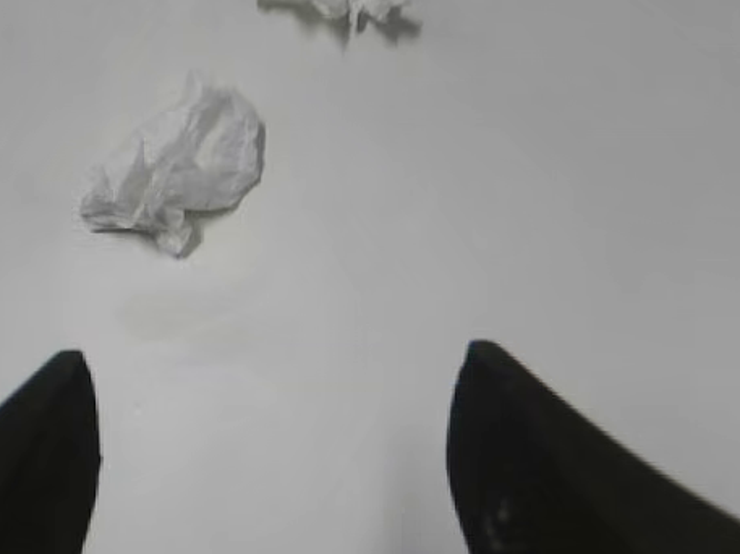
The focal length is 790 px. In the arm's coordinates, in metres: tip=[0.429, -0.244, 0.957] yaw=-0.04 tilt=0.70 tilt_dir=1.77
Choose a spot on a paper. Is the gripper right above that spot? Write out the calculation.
Paper: at (191, 161)
Where the gripper would land: (358, 433)
Offset right in the picture ≈ -0.054 m
Offset up in the picture ≈ 0.095 m
Picture right, in the arm's axes = (cos(yaw), sin(yaw)) = (cos(-0.04), sin(-0.04)) = (0.999, -0.040)
Picture up, in the arm's axes = (-sin(yaw), cos(yaw)) = (0.040, 0.999)
Move = offset right * picture right + offset up * picture up = -0.054 * (0.999, -0.040) + 0.095 * (0.040, 0.999) = (-0.050, 0.097) m
Target = tip + move = (0.429, -0.244) + (-0.050, 0.097) = (0.379, -0.147) m
Distance to move = sqrt((-0.050)^2 + 0.097^2) = 0.109 m
Lined up (within 0.02 m)? 0.109 >= 0.02, so no
